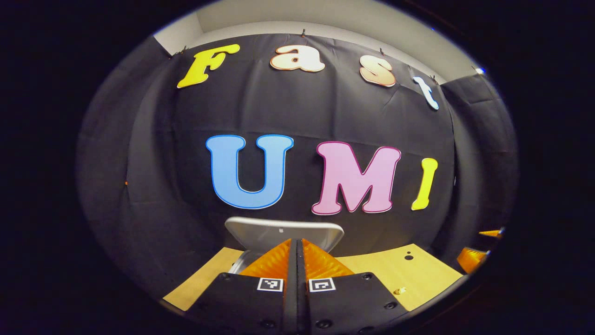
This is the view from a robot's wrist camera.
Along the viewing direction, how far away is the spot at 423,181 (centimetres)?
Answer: 53.2 centimetres
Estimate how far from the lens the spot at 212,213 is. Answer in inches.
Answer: 22.0 inches
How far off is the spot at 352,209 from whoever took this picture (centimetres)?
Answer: 55.4 centimetres
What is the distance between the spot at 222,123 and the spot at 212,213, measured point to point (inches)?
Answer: 17.2 inches
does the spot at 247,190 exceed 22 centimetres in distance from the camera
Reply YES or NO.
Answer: YES
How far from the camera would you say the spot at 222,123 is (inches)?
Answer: 19.0 inches
